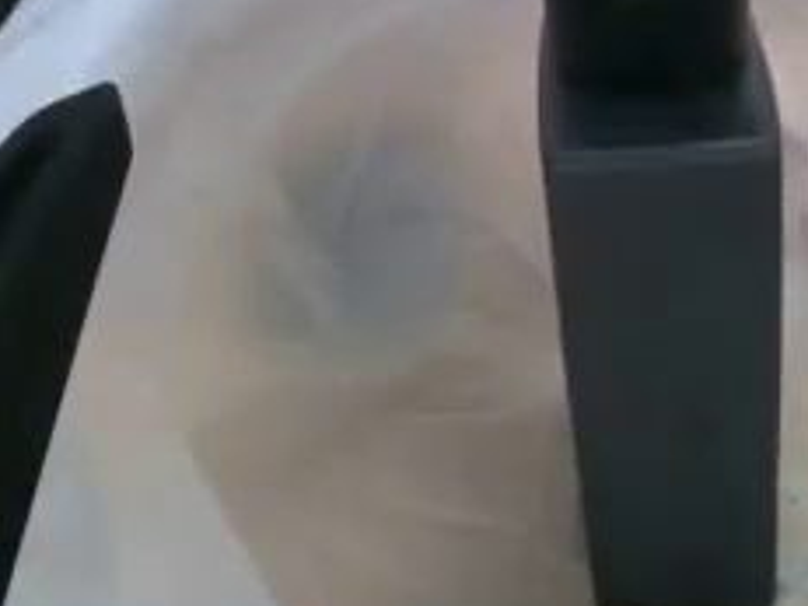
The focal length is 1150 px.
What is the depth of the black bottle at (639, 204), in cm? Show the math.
True size ≈ 3.3 cm
Opposite edges: (547, 208), (777, 199)
Apparent size = √((777 - 547)² + (208 - 199)²) = 230 px
Depth = focal length × true size / apparent size = 1150 × 3.3 / 230 = 16.5 cm
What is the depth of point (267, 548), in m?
0.21
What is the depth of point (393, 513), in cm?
22.4
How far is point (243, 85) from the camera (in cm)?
20.7
